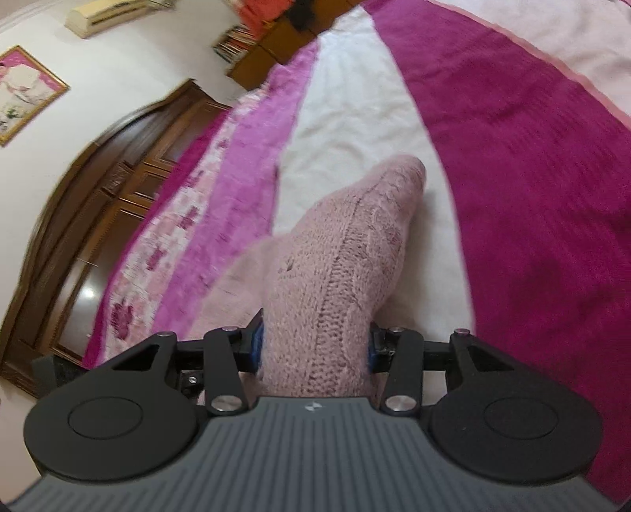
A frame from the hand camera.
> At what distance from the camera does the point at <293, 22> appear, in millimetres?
Maybe 1789mm.
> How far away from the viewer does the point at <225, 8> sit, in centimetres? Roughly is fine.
Roughly 198cm.
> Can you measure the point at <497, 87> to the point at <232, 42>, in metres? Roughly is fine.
Around 2.70m, point to point.
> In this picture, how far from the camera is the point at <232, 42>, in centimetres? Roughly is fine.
The camera is 214cm from the point at <232, 42>.
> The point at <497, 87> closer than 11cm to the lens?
Nope.
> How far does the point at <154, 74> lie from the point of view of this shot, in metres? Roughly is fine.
Roughly 1.63m from the viewpoint.
